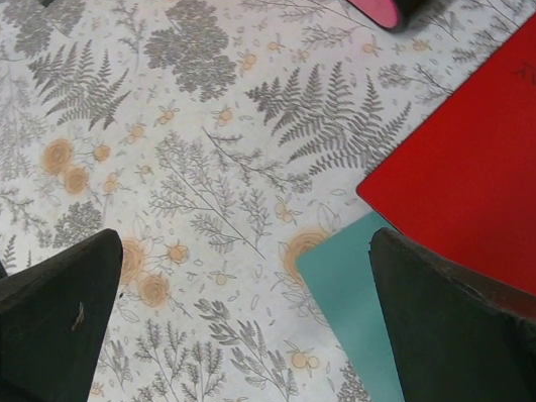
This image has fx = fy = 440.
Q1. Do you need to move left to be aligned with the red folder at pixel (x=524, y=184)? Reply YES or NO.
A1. NO

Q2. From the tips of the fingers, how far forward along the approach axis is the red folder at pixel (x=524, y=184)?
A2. about 11.2 cm

